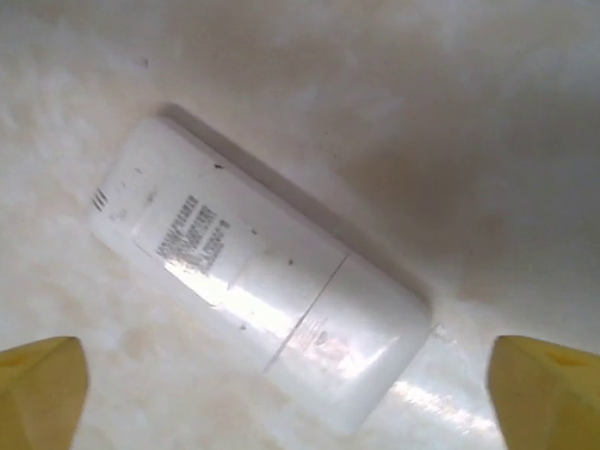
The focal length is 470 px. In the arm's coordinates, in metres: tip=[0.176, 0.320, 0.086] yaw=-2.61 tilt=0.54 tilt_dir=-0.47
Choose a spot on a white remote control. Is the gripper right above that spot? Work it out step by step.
White remote control: at (261, 273)
Spot straight below the gripper: (344, 292)
Error right in the picture ≈ -0.028 m
Error up in the picture ≈ 0.005 m
Picture right, in the arm's axes = (cos(yaw), sin(yaw)) = (cos(-2.61), sin(-2.61)) = (-0.862, -0.507)
Picture up, in the arm's axes = (-sin(yaw), cos(yaw)) = (0.507, -0.862)
Move = error right × picture right + error up × picture up = -0.028 × (-0.862, -0.507) + 0.005 × (0.507, -0.862) = (0.027, 0.010) m
New position = tip + move = (0.176, 0.320) + (0.027, 0.010) = (0.203, 0.330) m
Length of the move = √(0.027² + 0.010²) = 0.029 m
Lined up (within 0.02 m)? 0.029 ≥ 0.02, so no
